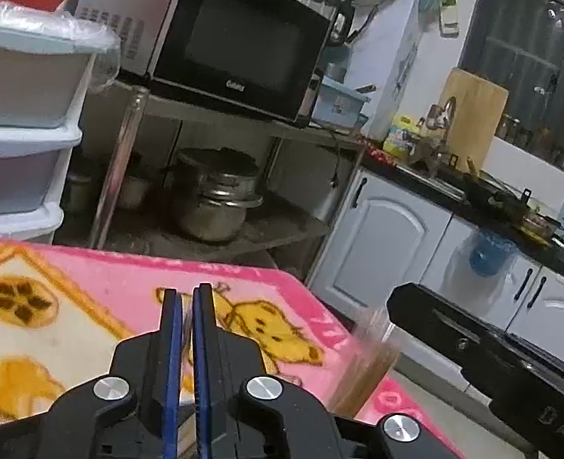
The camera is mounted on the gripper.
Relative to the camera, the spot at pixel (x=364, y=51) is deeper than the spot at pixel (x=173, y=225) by 0.78 m.
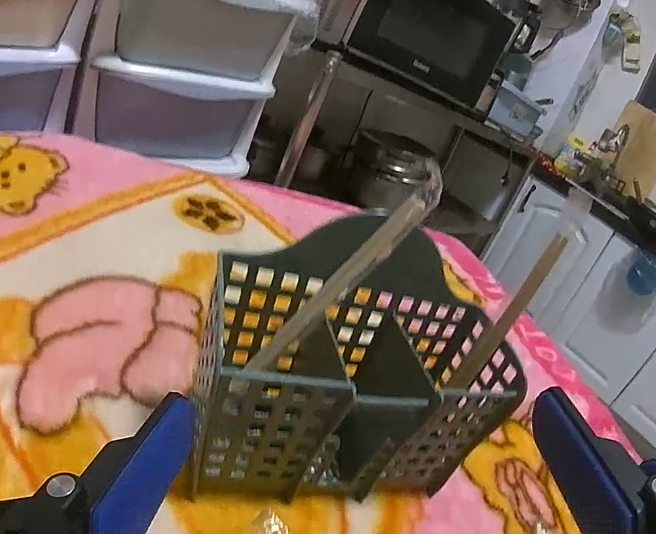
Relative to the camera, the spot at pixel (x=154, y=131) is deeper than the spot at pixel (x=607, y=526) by 0.60 m.
